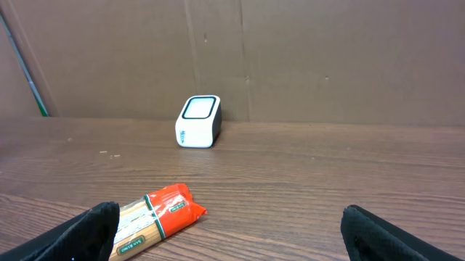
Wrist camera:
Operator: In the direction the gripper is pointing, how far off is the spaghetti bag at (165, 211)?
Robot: Around 173 mm to go.
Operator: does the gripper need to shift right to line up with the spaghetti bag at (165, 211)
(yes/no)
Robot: no
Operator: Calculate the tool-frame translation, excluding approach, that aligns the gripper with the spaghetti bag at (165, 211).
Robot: Go 90 mm left and 164 mm down.
